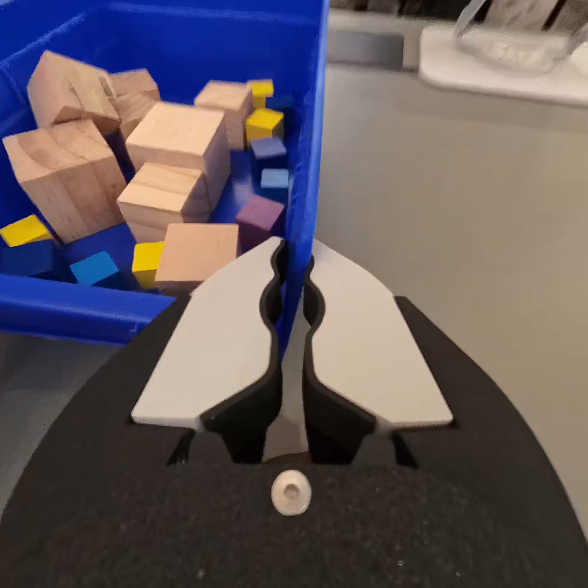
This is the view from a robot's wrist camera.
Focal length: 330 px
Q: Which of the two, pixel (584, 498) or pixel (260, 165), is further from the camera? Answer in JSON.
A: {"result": "pixel (260, 165)"}
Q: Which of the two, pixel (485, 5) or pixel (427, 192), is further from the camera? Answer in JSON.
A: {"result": "pixel (485, 5)"}
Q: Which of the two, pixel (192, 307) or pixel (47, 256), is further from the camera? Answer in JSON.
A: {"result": "pixel (47, 256)"}
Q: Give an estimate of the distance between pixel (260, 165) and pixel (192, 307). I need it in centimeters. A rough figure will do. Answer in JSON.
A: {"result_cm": 18}
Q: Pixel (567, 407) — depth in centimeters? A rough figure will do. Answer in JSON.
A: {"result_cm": 18}
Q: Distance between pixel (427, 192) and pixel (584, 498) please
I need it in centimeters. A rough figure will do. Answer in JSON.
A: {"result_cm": 21}
